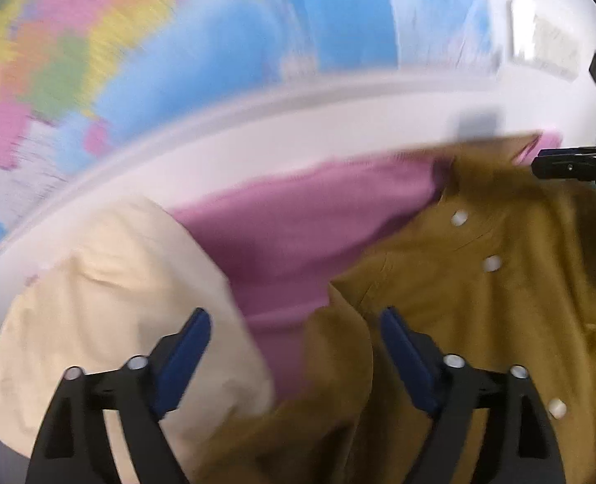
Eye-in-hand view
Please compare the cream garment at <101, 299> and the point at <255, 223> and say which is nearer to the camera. the cream garment at <101, 299>
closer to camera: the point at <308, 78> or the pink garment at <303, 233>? the point at <308, 78>
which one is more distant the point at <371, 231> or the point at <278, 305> the point at <371, 231>
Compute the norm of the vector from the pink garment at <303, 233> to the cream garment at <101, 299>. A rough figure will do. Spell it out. two hundred nineteen millimetres
